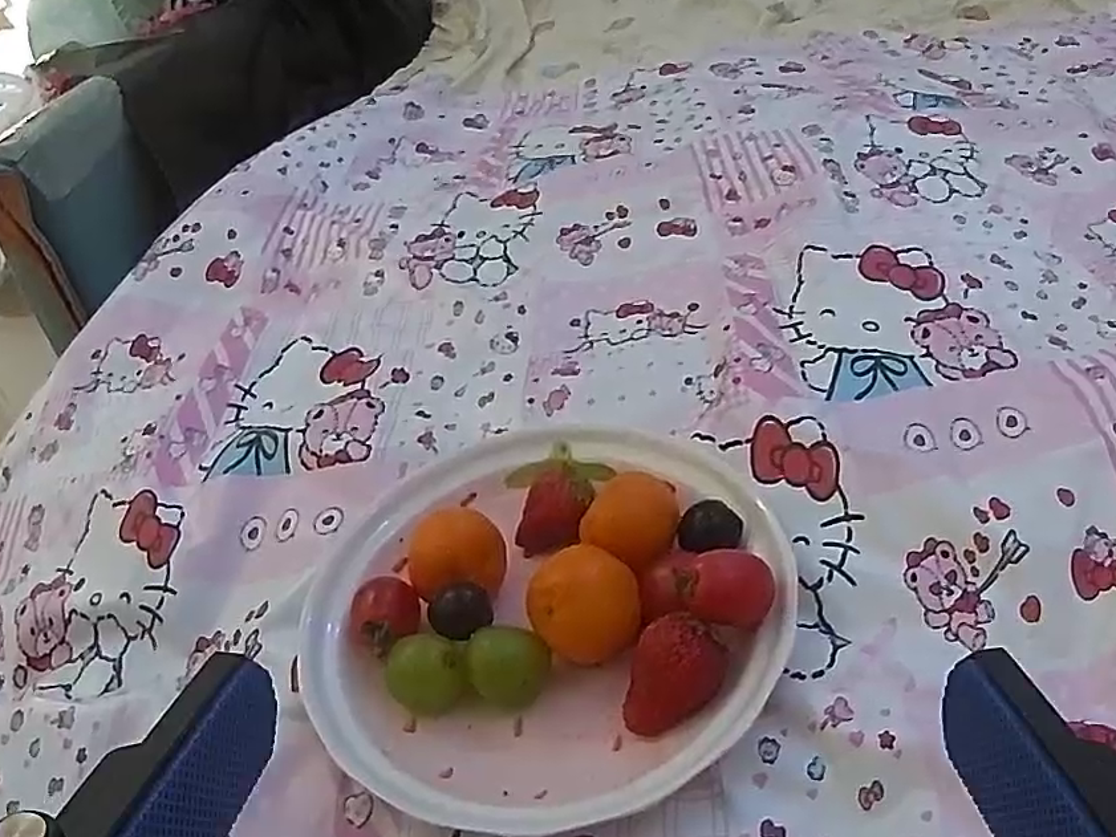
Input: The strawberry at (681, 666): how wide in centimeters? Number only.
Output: 3.3
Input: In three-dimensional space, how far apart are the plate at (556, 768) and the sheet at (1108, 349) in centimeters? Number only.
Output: 31.7
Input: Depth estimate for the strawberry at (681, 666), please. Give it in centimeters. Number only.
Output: 27.6
